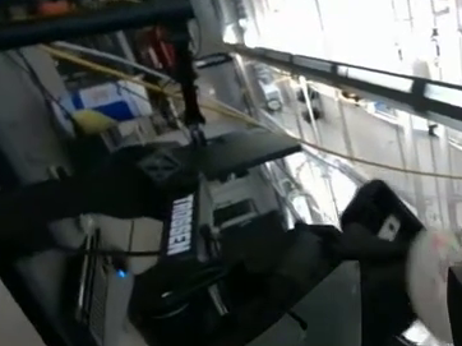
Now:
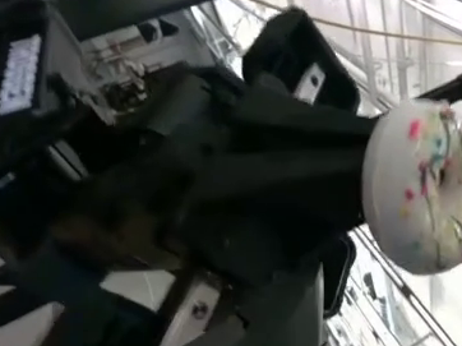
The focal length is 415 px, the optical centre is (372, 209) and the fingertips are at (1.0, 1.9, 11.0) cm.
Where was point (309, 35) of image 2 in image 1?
[388, 196]
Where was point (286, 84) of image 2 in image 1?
[371, 231]
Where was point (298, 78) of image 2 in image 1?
[379, 226]
